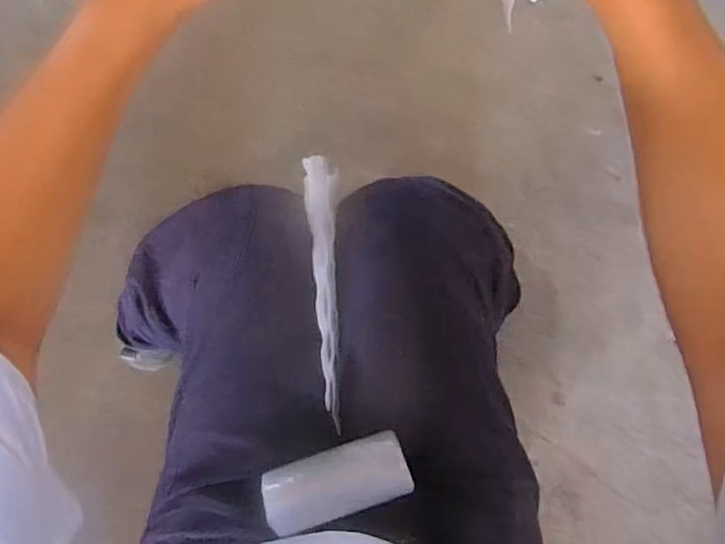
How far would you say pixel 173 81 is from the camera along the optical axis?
2.700ft

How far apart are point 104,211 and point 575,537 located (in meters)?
0.837

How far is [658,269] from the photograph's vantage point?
298 millimetres

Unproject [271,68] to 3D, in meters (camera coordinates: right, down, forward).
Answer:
(-0.140, -0.307, 0.838)

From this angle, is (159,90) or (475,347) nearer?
(475,347)

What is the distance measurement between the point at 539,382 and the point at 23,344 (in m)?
0.681

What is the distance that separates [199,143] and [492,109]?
446mm

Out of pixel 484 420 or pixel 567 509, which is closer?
pixel 484 420

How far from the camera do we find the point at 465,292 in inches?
15.72

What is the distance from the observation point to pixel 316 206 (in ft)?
1.226

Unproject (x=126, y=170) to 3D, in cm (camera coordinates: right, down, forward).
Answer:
(-36.7, -15.7, 83.7)

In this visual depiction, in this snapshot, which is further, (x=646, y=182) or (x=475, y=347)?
(x=475, y=347)

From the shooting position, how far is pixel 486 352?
42.1cm

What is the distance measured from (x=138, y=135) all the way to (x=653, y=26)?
2.481 feet

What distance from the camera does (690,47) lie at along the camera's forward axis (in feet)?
0.822

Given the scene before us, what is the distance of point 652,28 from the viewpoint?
0.824 ft

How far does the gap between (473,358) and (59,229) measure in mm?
278

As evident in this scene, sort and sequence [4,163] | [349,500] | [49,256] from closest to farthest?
[4,163] → [49,256] → [349,500]

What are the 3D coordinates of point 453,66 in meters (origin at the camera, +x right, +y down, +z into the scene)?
(0.130, -0.301, 0.831)

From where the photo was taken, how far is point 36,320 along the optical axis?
0.288 metres

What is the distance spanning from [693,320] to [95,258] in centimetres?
79.2

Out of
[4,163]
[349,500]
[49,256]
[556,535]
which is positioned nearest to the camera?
[4,163]

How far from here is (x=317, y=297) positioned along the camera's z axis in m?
0.381
